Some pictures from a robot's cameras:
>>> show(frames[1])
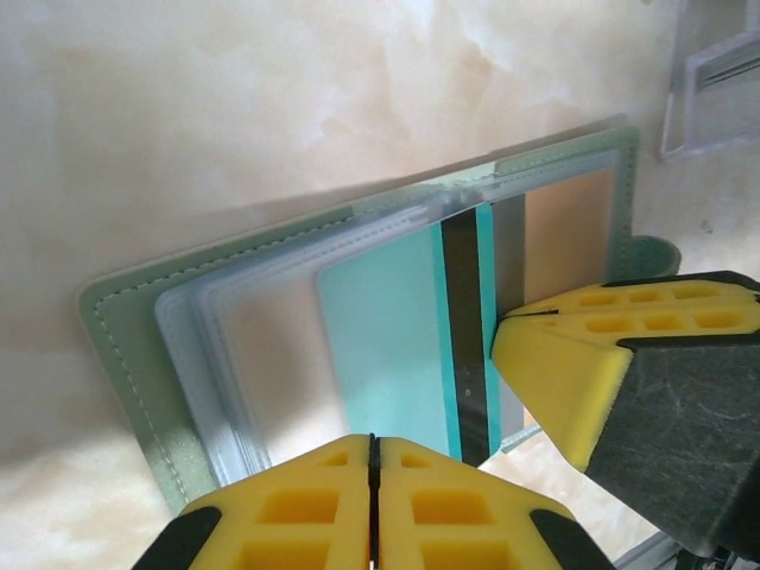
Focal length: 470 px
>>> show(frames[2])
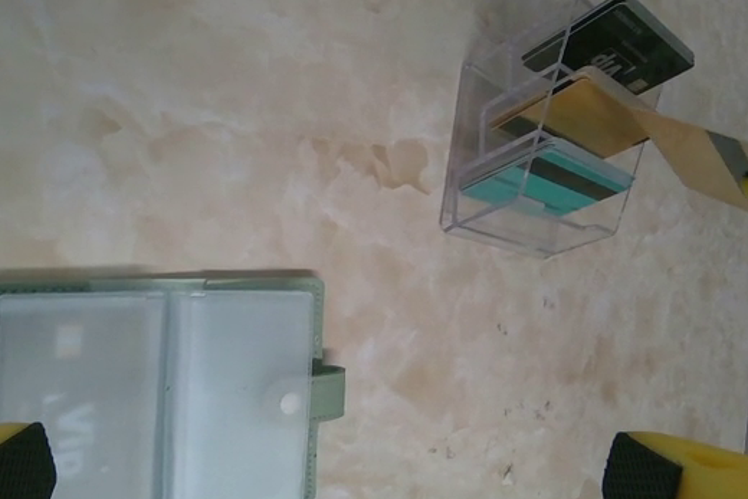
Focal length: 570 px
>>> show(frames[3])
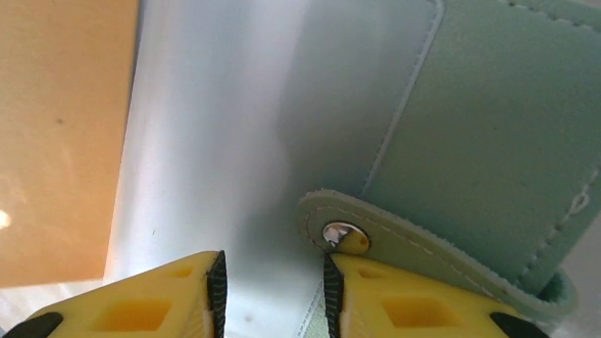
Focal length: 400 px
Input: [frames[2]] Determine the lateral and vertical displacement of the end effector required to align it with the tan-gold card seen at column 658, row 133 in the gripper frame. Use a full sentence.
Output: To point right at the tan-gold card seen at column 658, row 133, I need to shift 16.5 centimeters to the right and 0.1 centimeters up.
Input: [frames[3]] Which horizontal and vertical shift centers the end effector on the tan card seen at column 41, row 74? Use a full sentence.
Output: Lining up the fingers on the tan card seen at column 41, row 74 means moving them 5.2 centimeters to the left and 4.3 centimeters up.
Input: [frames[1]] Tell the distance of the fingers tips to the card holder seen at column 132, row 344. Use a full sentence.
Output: Measured at the fingertips, my distance to the card holder seen at column 132, row 344 is 5.4 centimeters.
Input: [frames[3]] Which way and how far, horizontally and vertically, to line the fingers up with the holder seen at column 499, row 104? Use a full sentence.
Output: To face the holder seen at column 499, row 104 head-on, the hand should translate 3.6 centimeters to the right and 4.6 centimeters up.
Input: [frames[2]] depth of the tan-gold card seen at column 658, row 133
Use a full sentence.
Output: The tan-gold card seen at column 658, row 133 is at a depth of 28.1 centimeters.
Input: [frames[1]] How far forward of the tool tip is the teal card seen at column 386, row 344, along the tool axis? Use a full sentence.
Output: The axial distance from the jaws to the teal card seen at column 386, row 344 is 3.6 centimeters.
